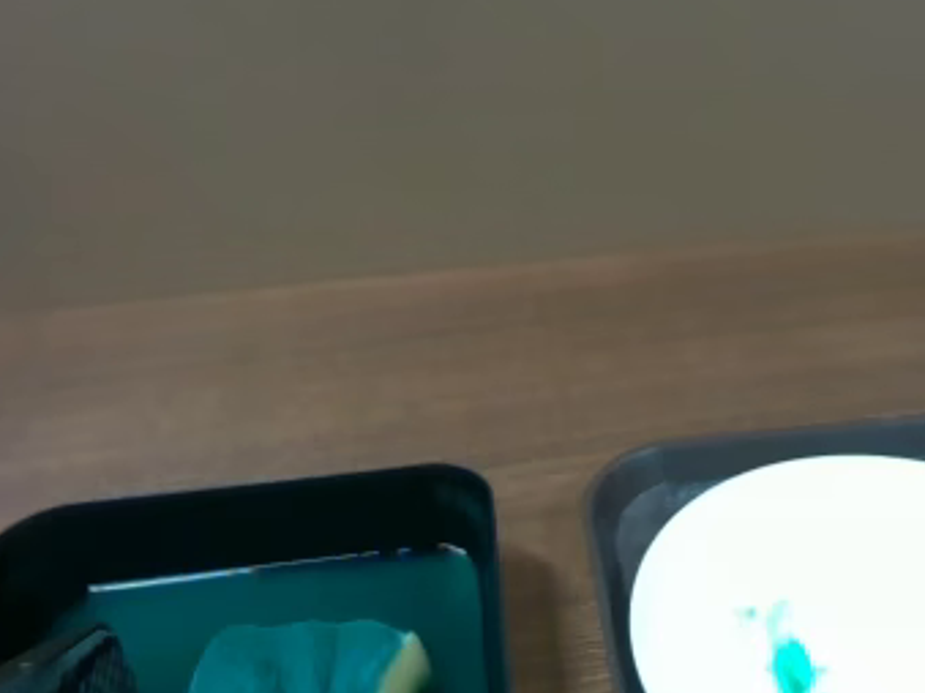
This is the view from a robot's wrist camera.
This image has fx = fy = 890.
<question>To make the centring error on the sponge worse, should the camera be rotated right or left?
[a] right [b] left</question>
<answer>[a]</answer>
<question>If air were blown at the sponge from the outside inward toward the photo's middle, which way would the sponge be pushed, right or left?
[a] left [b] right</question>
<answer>[b]</answer>
